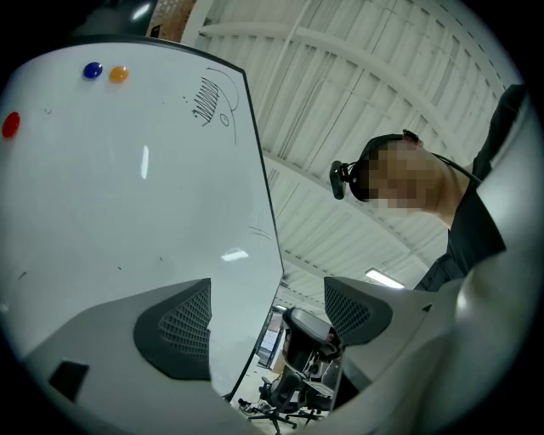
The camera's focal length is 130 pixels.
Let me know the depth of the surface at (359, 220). Approximately 154.8 centimetres
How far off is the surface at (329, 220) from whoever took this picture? Approximately 188.6 centimetres
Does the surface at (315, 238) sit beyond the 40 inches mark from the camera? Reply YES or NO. YES
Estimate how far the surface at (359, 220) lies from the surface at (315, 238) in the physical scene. Approximately 84.8 centimetres
